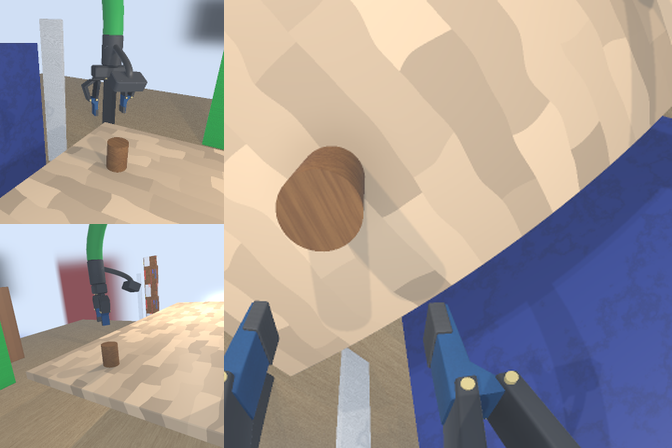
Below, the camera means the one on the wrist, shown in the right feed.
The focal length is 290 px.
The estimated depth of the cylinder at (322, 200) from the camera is 16 centimeters.
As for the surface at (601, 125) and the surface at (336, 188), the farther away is the surface at (601, 125).
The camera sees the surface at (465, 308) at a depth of 74 centimeters.
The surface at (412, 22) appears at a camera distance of 19 centimeters.
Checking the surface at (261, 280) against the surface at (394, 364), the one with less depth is the surface at (261, 280).
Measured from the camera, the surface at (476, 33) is 20 centimeters away.
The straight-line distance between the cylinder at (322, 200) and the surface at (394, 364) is 175 centimeters.
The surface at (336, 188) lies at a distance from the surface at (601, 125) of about 27 centimeters.
